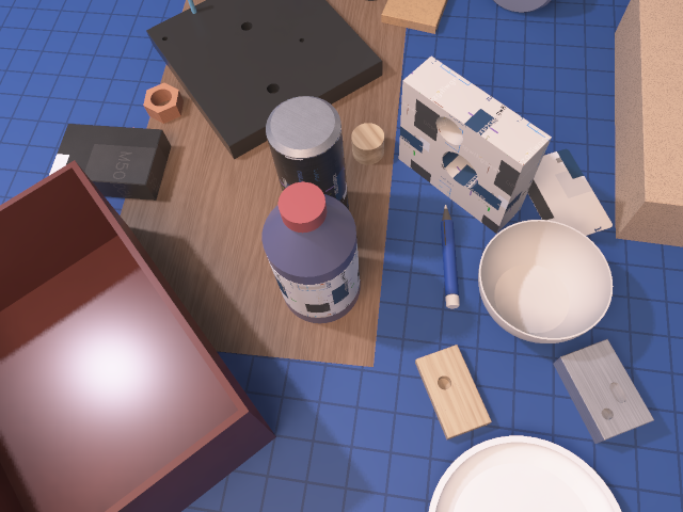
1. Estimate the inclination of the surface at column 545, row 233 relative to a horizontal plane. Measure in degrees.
About 77 degrees.
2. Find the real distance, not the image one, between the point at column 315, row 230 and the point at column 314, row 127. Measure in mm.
About 76 millimetres.
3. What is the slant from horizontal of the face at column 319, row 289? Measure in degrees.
About 90 degrees.
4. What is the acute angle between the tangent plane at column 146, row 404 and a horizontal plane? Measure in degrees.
About 0 degrees.
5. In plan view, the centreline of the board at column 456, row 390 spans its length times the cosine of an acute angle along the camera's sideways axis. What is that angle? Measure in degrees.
About 71 degrees.
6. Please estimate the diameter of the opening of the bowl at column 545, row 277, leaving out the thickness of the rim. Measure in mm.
About 95 millimetres.
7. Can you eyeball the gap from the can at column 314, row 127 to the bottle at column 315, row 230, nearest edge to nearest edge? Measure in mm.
About 9 millimetres.
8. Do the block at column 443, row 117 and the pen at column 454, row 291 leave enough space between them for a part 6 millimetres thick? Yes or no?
Yes.
